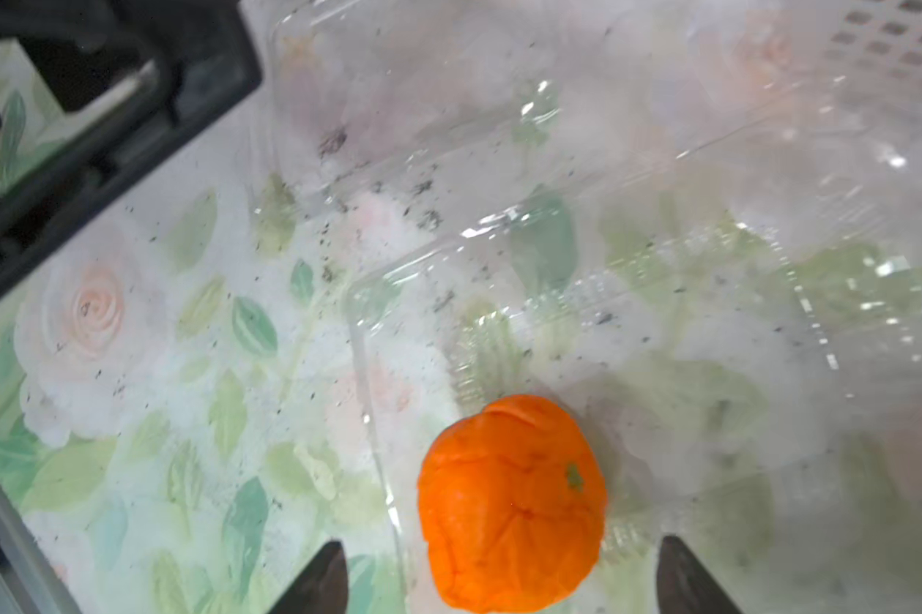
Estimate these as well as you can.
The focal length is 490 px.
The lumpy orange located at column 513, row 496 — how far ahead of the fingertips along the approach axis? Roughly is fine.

Roughly 0.04 metres

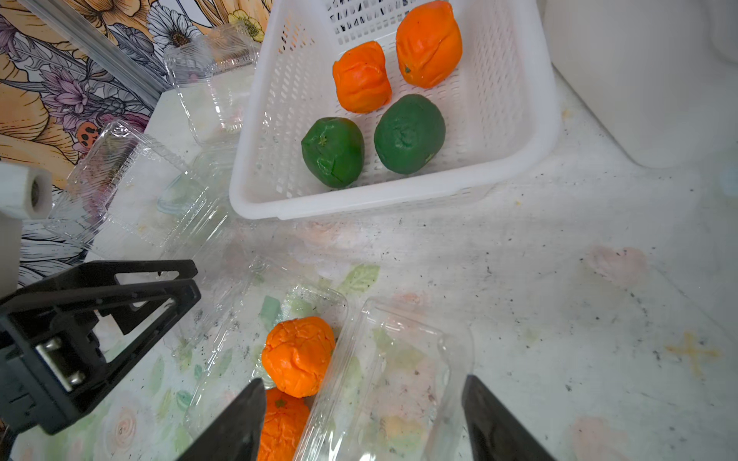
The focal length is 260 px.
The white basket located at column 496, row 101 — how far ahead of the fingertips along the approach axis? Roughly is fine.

Roughly 0.20 metres

